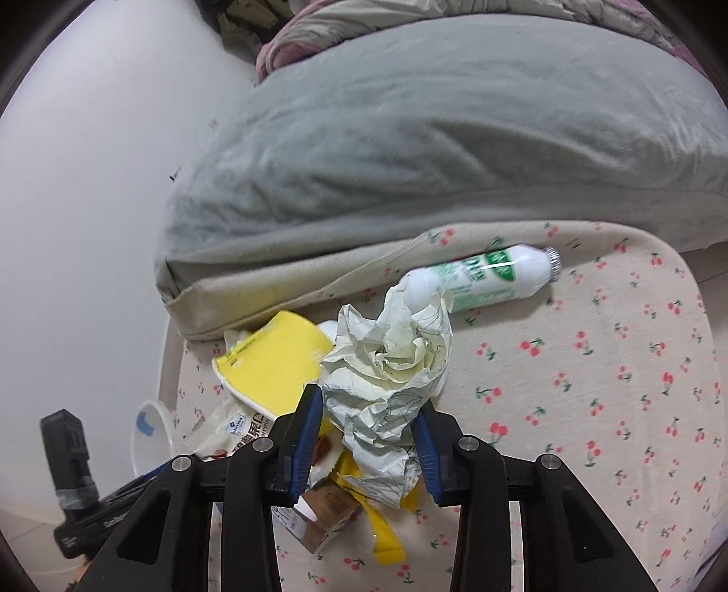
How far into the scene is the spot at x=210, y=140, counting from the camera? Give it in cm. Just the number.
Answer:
23.6
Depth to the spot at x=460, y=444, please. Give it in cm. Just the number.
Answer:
7.2
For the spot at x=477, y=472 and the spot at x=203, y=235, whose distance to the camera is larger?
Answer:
spot at x=203, y=235
